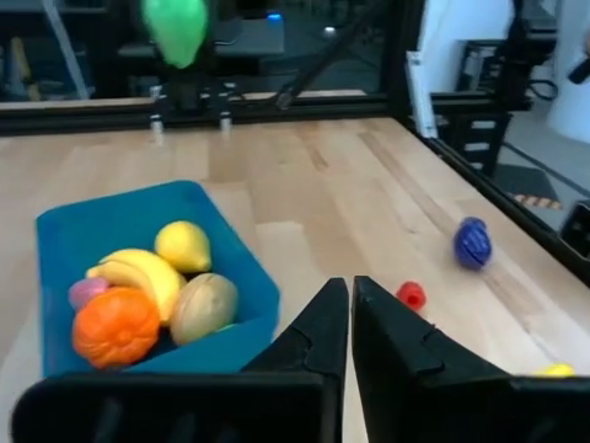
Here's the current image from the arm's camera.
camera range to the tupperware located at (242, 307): 289 millimetres
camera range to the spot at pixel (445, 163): 568 millimetres
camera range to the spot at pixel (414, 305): 305 millimetres
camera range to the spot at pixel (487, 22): 3375 millimetres
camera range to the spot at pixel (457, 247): 354 millimetres
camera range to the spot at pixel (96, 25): 862 millimetres
